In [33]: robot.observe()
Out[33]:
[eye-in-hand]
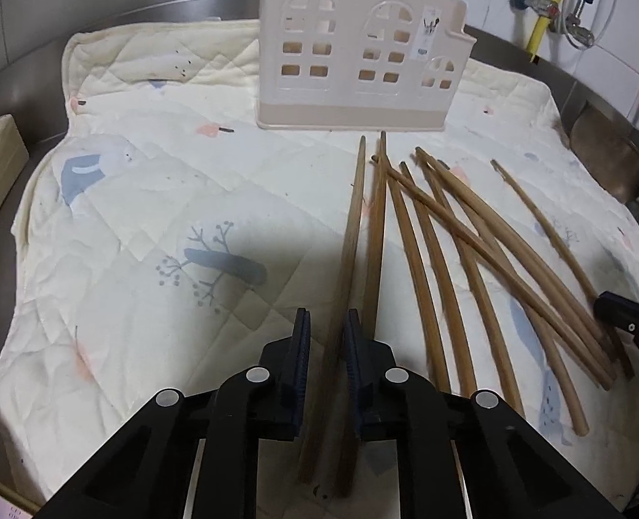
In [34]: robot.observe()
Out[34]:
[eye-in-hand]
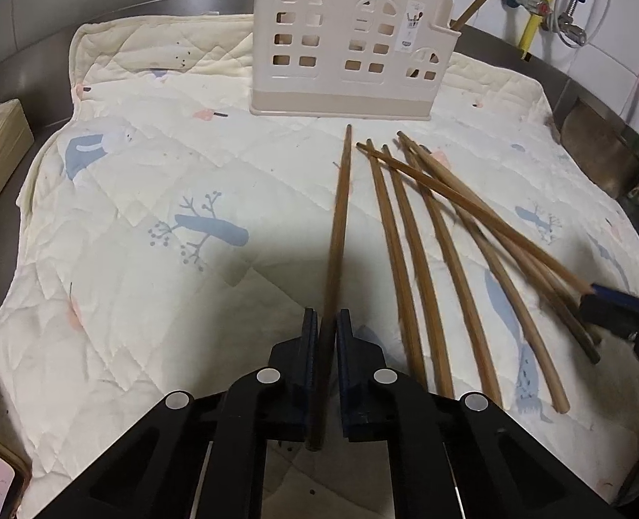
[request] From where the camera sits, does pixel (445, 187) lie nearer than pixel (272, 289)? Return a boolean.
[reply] false
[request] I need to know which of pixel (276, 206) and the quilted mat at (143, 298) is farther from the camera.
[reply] pixel (276, 206)
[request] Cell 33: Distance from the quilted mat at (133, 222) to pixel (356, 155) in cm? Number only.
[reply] 16.0
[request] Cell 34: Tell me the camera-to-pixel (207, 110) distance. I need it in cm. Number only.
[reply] 21.9
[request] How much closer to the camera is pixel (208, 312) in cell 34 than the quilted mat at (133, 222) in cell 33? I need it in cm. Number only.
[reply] 2.5
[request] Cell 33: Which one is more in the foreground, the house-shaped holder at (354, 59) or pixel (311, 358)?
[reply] pixel (311, 358)
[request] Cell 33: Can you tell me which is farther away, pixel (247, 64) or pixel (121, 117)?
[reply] pixel (247, 64)
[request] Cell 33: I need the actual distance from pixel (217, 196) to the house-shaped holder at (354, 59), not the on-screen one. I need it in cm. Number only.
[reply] 13.8
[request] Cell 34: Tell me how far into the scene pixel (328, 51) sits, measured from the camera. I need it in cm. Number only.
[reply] 18.8
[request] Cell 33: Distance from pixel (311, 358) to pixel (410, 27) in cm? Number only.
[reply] 22.4
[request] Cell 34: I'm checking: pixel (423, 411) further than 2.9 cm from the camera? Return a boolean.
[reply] true
